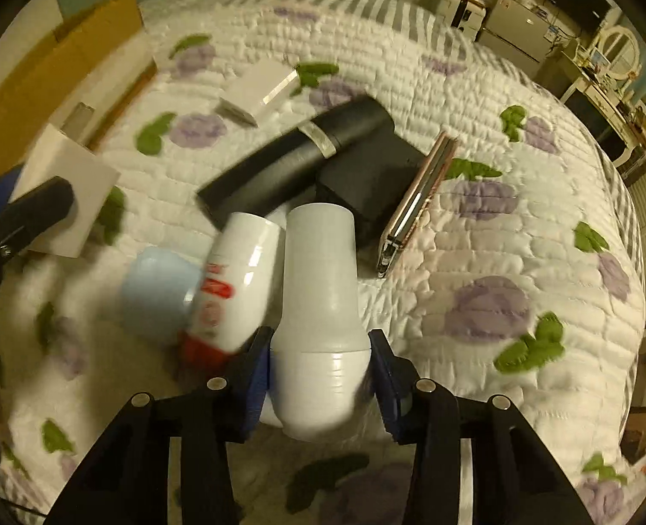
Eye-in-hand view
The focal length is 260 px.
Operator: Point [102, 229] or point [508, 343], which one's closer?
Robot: point [508, 343]
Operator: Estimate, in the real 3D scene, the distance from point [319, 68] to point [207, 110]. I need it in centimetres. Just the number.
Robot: 9.5
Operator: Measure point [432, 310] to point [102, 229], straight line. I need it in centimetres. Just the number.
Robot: 21.4
